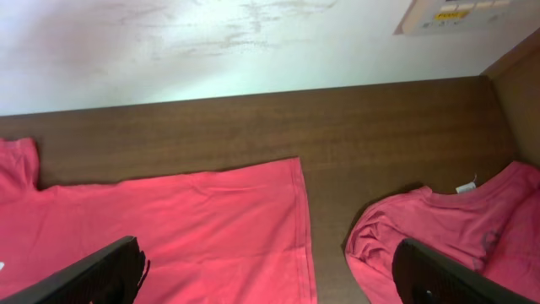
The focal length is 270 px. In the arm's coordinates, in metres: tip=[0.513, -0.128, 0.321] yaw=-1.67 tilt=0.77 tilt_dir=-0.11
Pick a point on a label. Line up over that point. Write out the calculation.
Label: at (456, 15)
Where the gripper would land: (265, 249)
Gap right in the picture ≈ 0.230 m
Gap up in the picture ≈ 0.269 m
Picture right, in the arm's axes = (cos(yaw), sin(yaw)) = (cos(-1.67), sin(-1.67)) = (-0.099, -0.995)
Picture up, in the arm's axes = (-sin(yaw), cos(yaw)) = (0.995, -0.099)
Move = gap right × picture right + gap up × picture up = 0.230 × (-0.099, -0.995) + 0.269 × (0.995, -0.099) = (0.245, -0.255) m
Goal = tip + move = (0.513, -0.128) + (0.245, -0.255) = (0.758, -0.383) m
Distance to move = √(0.245² + (-0.255)²) = 0.354 m
Lined up already (within 0.02 m)? 0.354 ≥ 0.02, so no
